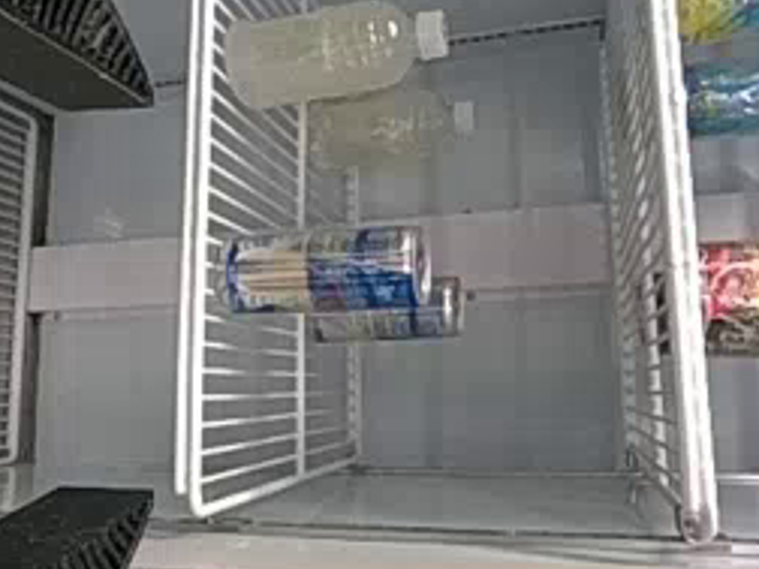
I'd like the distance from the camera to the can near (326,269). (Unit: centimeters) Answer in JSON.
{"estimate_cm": 41.0}
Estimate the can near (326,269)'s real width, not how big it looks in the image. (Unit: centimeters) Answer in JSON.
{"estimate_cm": 5.2}
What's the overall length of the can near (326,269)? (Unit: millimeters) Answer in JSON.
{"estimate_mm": 133}
